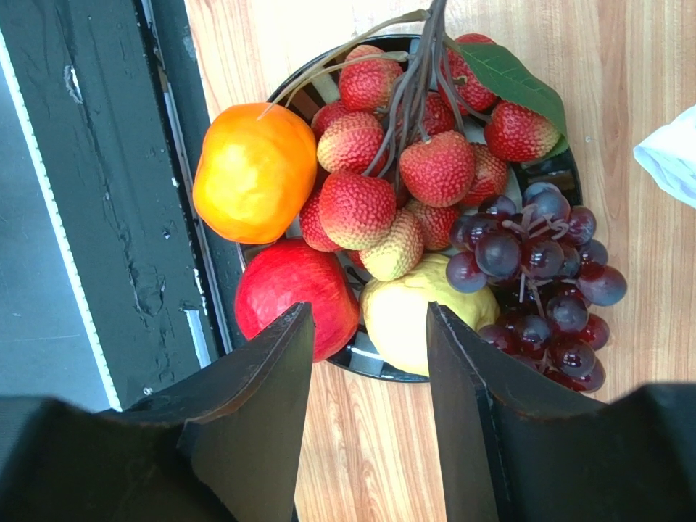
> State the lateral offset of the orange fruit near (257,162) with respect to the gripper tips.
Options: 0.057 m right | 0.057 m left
0.057 m left
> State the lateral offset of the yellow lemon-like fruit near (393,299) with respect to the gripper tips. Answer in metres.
0.014 m right
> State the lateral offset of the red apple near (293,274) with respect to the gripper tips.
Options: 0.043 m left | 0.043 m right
0.043 m left
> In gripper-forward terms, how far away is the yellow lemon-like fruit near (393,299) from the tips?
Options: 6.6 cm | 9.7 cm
6.6 cm
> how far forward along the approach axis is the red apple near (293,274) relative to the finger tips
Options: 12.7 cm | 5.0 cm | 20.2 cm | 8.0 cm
8.0 cm
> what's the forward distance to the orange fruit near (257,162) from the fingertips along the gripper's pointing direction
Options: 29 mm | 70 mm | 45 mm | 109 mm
109 mm
